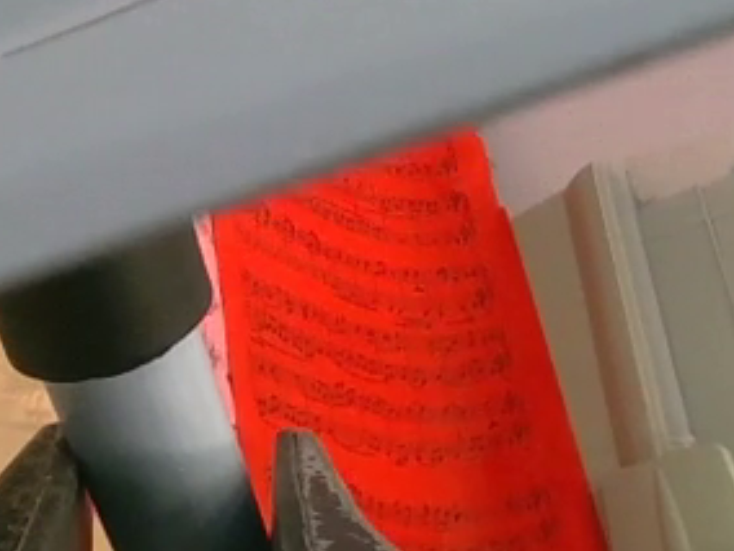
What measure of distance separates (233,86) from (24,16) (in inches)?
0.65

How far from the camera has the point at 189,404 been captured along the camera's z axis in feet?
0.394

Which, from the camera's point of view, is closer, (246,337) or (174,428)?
(174,428)

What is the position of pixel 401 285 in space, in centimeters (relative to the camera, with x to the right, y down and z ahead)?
(1.5, 0.5, 55.8)

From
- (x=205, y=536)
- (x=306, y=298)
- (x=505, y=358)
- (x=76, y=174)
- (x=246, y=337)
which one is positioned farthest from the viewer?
(x=505, y=358)

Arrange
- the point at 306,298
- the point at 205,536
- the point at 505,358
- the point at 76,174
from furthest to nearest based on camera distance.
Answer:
the point at 505,358 → the point at 306,298 → the point at 205,536 → the point at 76,174

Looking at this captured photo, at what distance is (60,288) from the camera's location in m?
0.114

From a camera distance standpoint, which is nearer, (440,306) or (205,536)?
(205,536)

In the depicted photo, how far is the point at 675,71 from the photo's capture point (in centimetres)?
79.0

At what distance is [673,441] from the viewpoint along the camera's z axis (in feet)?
1.592

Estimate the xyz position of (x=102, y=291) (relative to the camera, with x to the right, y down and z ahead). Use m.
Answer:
(-0.028, 0.002, 0.114)

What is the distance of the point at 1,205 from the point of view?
0.252 feet

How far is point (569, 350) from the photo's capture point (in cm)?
53.7

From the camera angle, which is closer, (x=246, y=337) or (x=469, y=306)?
(x=246, y=337)

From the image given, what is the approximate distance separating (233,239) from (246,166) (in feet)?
1.255

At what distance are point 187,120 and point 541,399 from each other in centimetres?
46.8

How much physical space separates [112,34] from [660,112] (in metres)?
0.747

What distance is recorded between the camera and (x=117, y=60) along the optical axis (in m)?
0.079

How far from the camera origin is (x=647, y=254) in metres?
0.543

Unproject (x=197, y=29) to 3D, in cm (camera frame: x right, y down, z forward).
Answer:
(-1.2, -1.8, 8.0)

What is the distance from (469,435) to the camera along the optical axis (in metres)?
0.530

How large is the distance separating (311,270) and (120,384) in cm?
38.6

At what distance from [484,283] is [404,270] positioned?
4.1 centimetres
